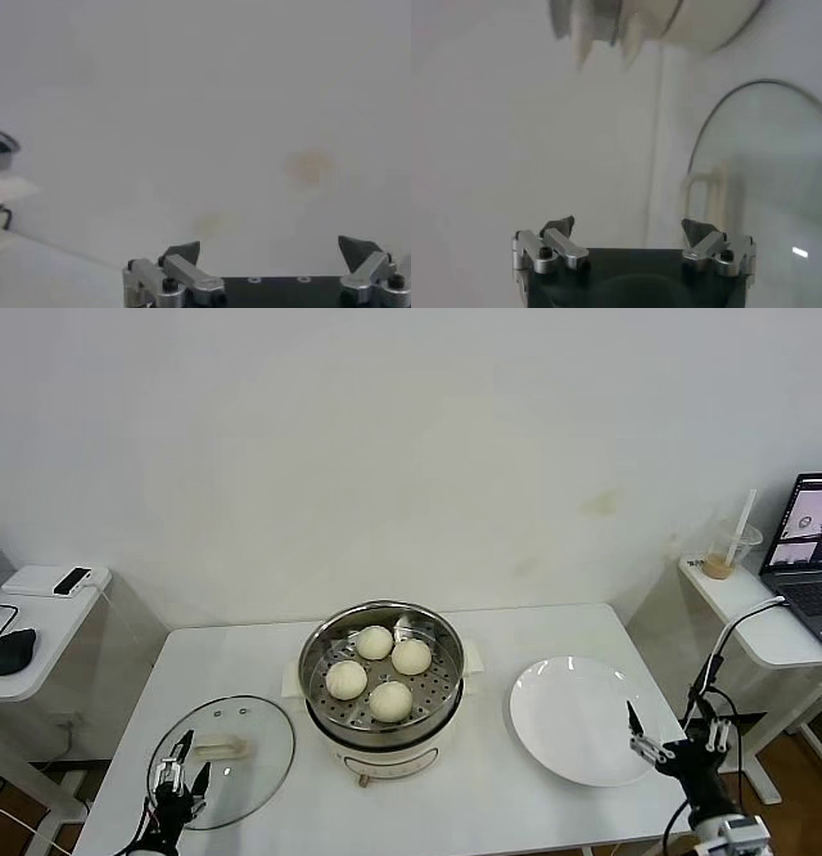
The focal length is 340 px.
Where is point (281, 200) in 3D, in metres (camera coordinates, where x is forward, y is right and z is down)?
(0.660, 0.150, 0.091)

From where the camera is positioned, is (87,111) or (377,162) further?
(87,111)

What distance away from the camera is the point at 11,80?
0.73 meters

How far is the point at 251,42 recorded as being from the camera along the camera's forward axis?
0.66 meters

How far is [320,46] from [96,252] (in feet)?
1.95

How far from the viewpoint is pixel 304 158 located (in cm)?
65.2

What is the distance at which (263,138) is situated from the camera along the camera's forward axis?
25.99 inches

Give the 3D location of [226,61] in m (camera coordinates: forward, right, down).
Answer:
(0.665, 0.042, -0.176)

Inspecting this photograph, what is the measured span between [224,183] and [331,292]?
1.708 feet

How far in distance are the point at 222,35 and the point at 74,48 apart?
286 mm

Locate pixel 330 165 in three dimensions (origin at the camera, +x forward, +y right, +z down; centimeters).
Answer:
(64.7, 24.5, 2.3)

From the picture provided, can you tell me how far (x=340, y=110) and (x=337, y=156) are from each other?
8.9cm

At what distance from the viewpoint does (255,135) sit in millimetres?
662

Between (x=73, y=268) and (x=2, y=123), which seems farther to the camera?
(x=2, y=123)

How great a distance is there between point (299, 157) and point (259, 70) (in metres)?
0.18

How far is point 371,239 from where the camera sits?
2.104 ft

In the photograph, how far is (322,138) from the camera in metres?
0.65

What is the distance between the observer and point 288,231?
66.1 centimetres

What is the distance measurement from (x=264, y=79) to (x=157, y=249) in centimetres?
39.3

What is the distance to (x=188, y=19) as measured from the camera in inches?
26.62
